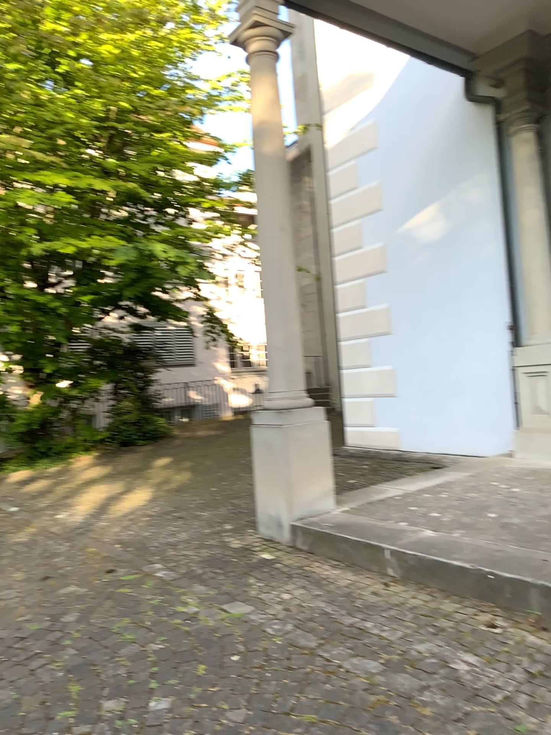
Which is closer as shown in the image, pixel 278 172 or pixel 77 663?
pixel 77 663

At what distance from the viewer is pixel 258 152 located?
178 inches

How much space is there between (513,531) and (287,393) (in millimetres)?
1728

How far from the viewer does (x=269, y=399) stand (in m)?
4.41

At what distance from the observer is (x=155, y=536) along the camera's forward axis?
15.1ft

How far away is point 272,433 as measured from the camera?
427cm

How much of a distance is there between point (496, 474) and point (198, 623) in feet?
9.78

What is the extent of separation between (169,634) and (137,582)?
819 mm

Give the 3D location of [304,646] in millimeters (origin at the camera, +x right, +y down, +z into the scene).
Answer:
(129, 1235, 2633)

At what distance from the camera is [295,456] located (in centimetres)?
428

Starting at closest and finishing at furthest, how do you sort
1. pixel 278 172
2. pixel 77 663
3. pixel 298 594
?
pixel 77 663 < pixel 298 594 < pixel 278 172

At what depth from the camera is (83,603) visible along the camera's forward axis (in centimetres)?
341

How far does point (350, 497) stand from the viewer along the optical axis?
4.72 metres

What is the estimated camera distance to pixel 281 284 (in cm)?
444

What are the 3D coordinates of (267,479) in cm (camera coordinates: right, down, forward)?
(-5, 85, 430)

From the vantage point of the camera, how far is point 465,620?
2744 mm

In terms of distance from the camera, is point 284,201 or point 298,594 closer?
point 298,594

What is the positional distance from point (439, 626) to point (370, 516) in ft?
4.46

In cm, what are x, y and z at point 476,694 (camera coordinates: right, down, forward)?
(71, 118, 215)

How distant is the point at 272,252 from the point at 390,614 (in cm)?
260

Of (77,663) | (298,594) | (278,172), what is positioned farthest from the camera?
(278,172)

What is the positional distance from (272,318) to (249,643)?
2.35 metres

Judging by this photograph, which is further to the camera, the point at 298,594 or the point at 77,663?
the point at 298,594
